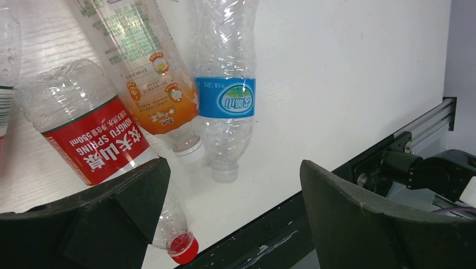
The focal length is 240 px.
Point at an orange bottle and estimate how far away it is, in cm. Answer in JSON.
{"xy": [123, 23], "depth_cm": 18.0}
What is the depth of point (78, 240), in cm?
6.8
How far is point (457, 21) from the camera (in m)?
0.546
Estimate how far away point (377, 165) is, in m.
0.497
